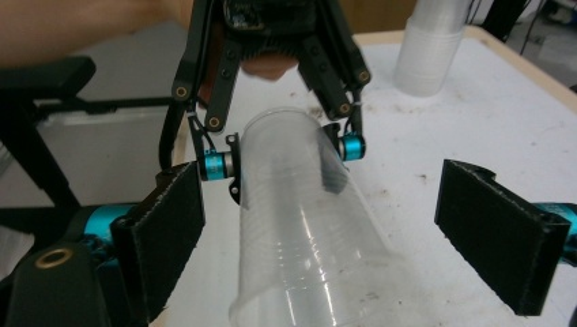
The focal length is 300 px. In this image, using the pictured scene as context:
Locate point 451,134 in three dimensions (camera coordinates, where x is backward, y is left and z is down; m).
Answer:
(-0.361, -0.201, -0.037)

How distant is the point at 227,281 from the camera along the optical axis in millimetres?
244

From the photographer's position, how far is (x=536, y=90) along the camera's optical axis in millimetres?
421

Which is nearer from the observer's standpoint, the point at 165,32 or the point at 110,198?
the point at 110,198

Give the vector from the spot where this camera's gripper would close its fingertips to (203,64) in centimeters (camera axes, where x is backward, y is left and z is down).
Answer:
(-4.5, 5.4, -6.1)

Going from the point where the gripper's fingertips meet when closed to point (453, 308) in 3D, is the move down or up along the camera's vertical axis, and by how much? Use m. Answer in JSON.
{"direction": "down", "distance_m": 0.103}

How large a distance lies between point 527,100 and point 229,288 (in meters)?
0.456

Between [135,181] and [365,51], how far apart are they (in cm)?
106.2

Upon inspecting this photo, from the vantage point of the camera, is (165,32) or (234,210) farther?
(165,32)

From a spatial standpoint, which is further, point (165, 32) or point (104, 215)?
point (165, 32)

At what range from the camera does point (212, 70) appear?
171 mm

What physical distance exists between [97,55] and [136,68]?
382mm

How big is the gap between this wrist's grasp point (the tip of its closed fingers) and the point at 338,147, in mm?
59

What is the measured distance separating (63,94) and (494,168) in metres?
0.548

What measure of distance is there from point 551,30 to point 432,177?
8.299 feet

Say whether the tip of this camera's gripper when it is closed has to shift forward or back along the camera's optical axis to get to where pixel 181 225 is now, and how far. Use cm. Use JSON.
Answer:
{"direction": "back", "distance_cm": 3.2}

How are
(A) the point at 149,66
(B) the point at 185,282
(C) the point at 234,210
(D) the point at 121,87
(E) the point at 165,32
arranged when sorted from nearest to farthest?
(B) the point at 185,282
(C) the point at 234,210
(D) the point at 121,87
(A) the point at 149,66
(E) the point at 165,32

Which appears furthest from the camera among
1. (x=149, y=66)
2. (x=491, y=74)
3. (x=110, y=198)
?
(x=149, y=66)

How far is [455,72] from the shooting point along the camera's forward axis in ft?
1.506

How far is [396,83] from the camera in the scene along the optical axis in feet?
1.415

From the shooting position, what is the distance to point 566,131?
14.12 inches

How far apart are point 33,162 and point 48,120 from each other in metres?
1.250

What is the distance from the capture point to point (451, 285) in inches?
9.35

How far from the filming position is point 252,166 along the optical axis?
0.128 m

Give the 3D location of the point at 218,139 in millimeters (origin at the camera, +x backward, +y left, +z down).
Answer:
(-369, 86, -31)

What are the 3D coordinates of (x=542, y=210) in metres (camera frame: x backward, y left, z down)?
(-0.064, -0.056, 0.010)

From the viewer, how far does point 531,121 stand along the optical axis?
0.373 meters
